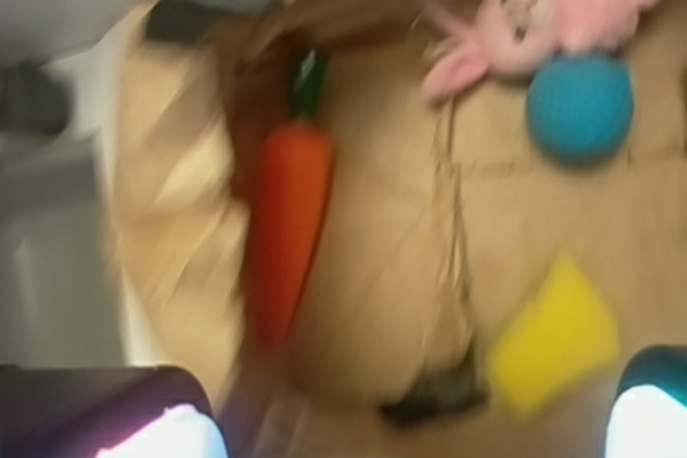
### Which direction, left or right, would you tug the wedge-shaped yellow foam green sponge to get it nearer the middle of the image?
left

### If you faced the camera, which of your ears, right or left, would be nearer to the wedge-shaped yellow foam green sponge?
left

